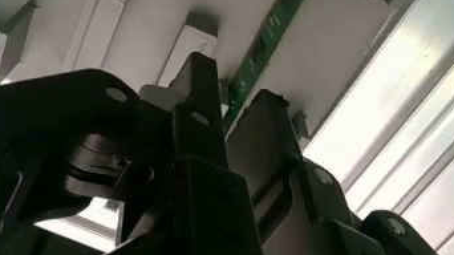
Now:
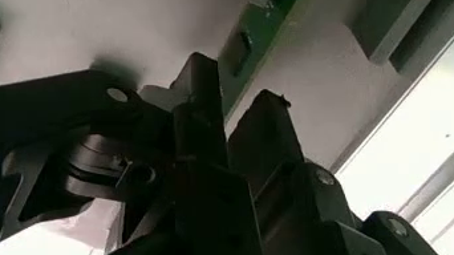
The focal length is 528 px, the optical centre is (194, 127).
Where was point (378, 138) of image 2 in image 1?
[380, 59]
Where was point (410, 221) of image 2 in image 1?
[405, 121]
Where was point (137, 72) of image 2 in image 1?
[220, 15]
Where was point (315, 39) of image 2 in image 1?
out of view
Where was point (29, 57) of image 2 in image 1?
[151, 7]
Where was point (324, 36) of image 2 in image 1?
out of view
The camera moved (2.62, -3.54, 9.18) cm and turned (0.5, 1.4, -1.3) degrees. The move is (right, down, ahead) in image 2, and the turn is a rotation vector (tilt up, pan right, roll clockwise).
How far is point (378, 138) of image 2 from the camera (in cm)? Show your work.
Match in image 1: (380, 59)
Lens distortion: small
Corrected for the turn = (380, 59) rotated by (-0.5, -1.4, 1.3) degrees = (367, 68)
Parallax in y = 68 - 138 = -70 px
Pixels from centre = 68 - 127 = -59 px
Depth = (focal length · move down - pixels from centre · move ahead) / parallax = (528 · (-3.54) - (-59) · 9.18) / (-70) = (-1869.12 - (-541.62)) / (-70) = -1327.5 / (-70) = 19.0 cm
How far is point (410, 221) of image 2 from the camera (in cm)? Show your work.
Match in image 1: (405, 121)
Lens distortion: small
Corrected for the turn = (405, 121) rotated by (-0.5, -1.4, 1.3) degrees = (390, 130)
Parallax in y = 130 - 221 = -91 px
Pixels from centre = 130 - 127 = 3 px
Depth = (focal length · move down - pixels from centre · move ahead) / parallax = (528 · (-3.54) - 3 · 9.18) / (-91) = (-1869.12 - 27.54) / (-91) = -1896.66 / (-91) = 20.8 cm
